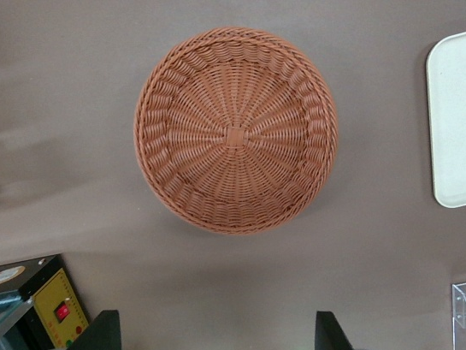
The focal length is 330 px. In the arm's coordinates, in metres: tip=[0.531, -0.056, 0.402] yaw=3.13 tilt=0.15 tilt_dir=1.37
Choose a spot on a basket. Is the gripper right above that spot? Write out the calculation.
Basket: at (236, 123)
Spot straight below the gripper: (242, 167)
Error right in the picture ≈ -0.008 m
Error up in the picture ≈ 0.069 m
Picture right, in the arm's axes = (cos(yaw), sin(yaw)) = (cos(3.13), sin(3.13)) = (-1.000, 0.012)
Picture up, in the arm's axes = (-sin(yaw), cos(yaw)) = (-0.012, -1.000)
Move = error right × picture right + error up × picture up = -0.008 × (-1.000, 0.012) + 0.069 × (-0.012, -1.000) = (0.007, -0.069) m
New position = tip + move = (0.531, -0.056) + (0.007, -0.069) = (0.538, -0.125) m
Length of the move = √(0.007² + (-0.069)²) = 0.069 m
Lined up (within 0.02 m)? 0.069 ≥ 0.02, so no
